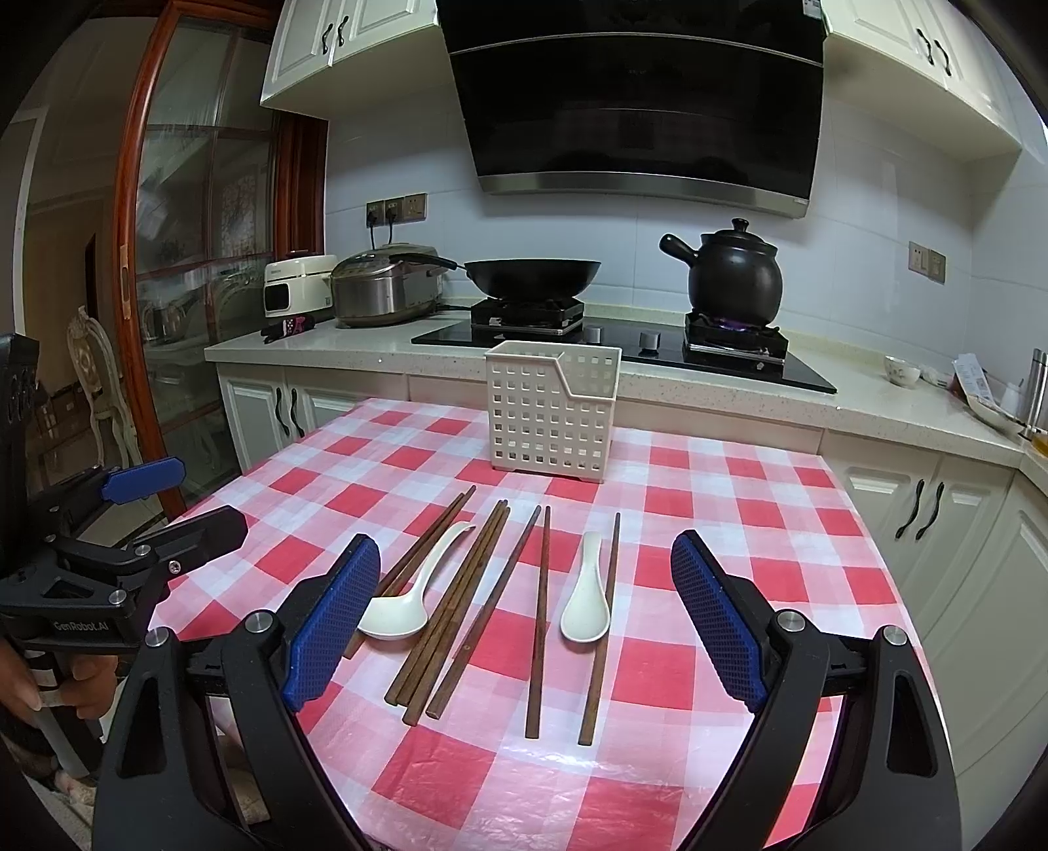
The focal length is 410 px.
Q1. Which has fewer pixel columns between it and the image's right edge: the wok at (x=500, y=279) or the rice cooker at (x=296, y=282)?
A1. the wok

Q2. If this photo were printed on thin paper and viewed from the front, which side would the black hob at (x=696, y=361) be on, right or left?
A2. right

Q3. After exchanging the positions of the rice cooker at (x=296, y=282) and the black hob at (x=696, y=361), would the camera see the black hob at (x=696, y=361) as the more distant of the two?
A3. yes

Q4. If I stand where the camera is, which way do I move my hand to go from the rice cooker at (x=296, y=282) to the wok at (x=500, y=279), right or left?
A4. right

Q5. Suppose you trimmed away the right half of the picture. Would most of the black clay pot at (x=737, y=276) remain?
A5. no

